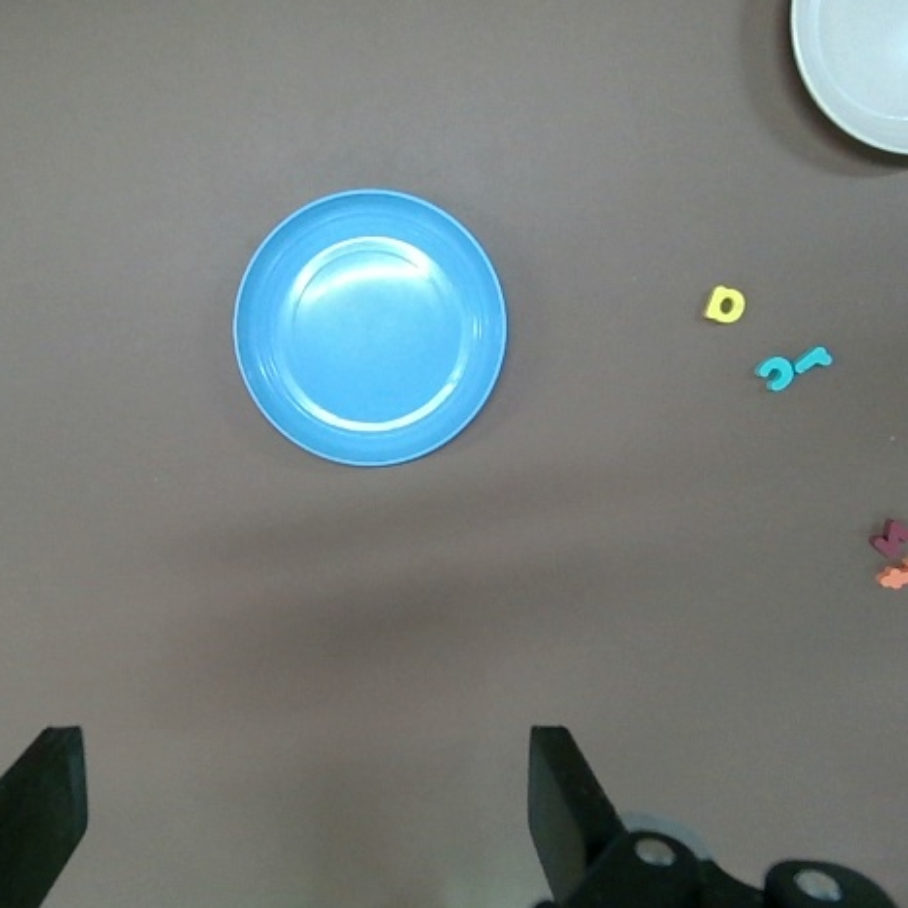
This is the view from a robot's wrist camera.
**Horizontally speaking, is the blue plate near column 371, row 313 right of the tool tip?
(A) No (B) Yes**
B

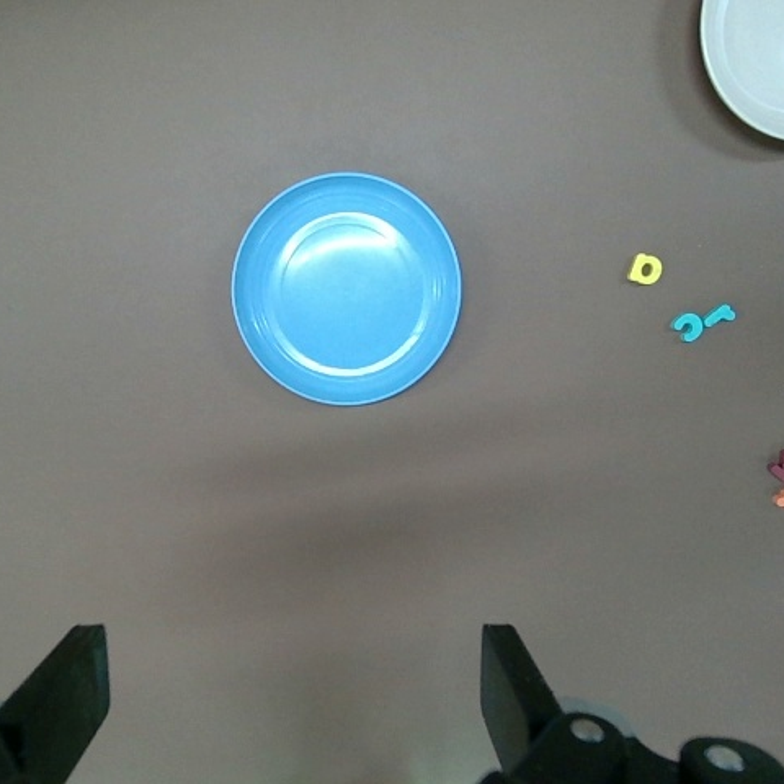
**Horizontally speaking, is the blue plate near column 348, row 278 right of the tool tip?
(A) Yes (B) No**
A

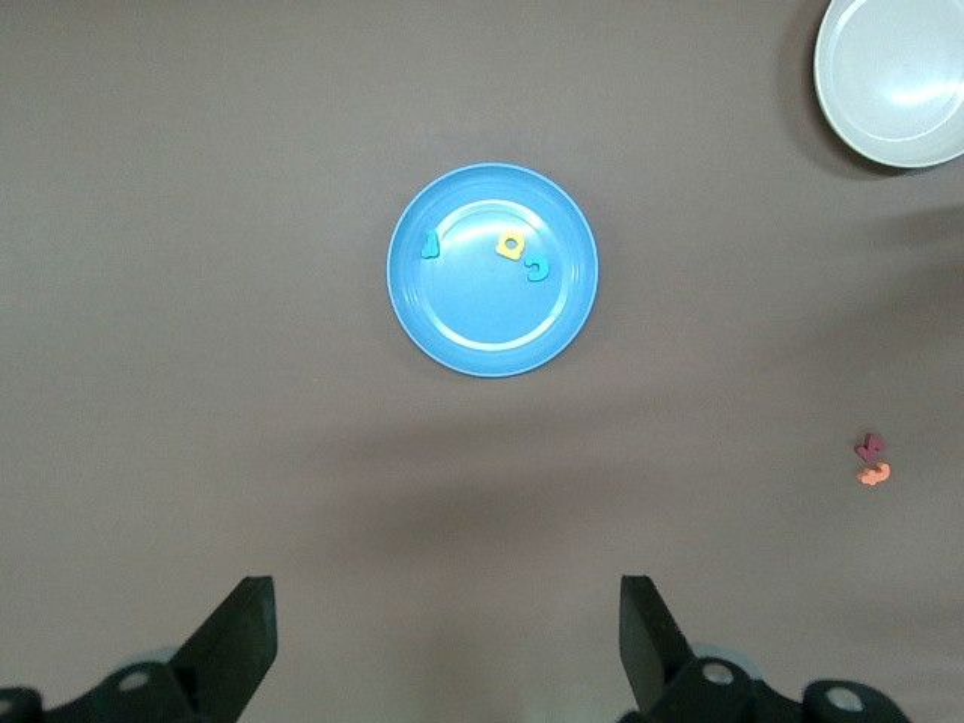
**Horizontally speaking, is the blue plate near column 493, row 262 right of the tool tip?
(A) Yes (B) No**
A

